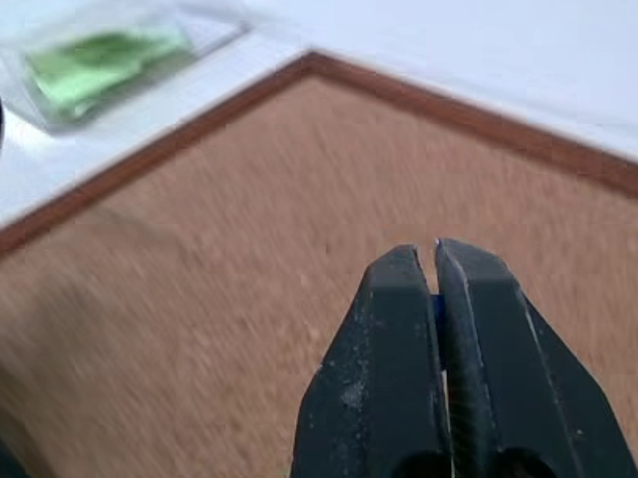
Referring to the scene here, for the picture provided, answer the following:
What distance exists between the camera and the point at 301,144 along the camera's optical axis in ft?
0.89

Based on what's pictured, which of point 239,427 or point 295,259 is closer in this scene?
point 239,427

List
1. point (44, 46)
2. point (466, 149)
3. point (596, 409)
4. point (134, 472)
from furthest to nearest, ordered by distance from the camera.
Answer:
point (44, 46) > point (466, 149) > point (134, 472) > point (596, 409)

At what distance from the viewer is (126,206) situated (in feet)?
0.87

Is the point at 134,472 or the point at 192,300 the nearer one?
the point at 134,472

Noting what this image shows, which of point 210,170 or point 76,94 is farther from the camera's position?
point 76,94

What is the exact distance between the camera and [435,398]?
6.4 centimetres

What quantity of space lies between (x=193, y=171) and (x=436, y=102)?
0.11 m

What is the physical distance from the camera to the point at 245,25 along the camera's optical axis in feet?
1.36

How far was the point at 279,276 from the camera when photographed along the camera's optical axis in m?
0.21

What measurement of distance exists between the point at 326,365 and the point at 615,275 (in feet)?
0.47

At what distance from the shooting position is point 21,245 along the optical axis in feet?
0.84

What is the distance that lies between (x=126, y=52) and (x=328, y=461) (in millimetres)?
366

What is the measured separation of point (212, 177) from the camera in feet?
0.87

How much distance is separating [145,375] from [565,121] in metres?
0.20

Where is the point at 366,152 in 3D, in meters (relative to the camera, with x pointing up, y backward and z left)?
(0.036, -0.256, -0.020)

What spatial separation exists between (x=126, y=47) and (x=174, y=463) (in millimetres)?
285

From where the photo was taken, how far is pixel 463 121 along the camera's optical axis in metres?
0.26

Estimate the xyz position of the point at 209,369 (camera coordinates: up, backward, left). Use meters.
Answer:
(-0.039, -0.190, 0.032)

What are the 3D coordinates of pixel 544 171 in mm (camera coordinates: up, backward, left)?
(25, -224, -85)

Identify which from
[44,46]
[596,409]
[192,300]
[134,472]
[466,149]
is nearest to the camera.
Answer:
[596,409]

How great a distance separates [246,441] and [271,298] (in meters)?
0.05

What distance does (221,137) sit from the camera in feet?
0.95
